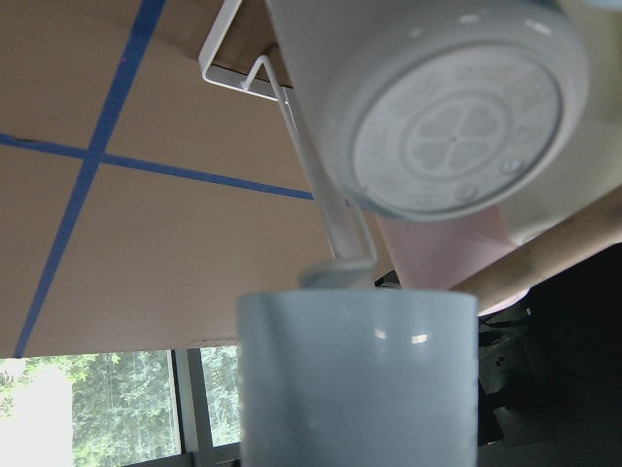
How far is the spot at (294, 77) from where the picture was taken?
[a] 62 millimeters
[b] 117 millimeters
b
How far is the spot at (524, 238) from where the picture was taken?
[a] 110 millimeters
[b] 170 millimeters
b
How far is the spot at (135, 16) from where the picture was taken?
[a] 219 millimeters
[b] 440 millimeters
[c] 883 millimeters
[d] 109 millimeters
a
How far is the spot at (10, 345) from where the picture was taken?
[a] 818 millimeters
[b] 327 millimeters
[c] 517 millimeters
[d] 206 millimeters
c
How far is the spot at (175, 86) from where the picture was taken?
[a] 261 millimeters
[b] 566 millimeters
a
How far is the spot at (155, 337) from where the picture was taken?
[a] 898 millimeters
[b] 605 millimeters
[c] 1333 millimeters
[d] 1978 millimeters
b
